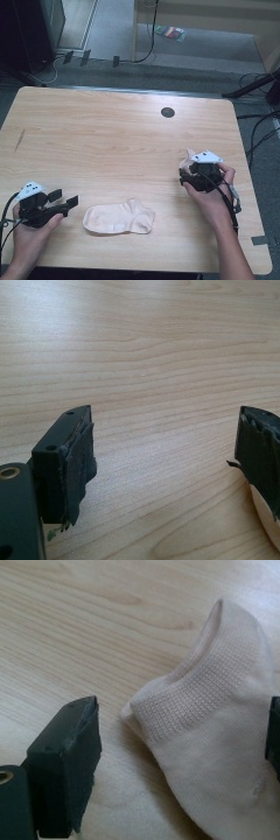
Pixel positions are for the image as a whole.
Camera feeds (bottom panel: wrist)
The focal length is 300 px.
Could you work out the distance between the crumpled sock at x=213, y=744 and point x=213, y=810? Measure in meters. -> About 0.023m.
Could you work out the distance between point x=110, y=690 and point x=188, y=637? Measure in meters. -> About 0.055m.
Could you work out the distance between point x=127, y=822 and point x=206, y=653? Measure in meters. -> About 0.073m.
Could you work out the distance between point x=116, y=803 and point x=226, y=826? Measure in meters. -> About 0.044m.
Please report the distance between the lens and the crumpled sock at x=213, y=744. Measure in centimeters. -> About 10.9cm.
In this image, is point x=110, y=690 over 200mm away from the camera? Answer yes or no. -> No.
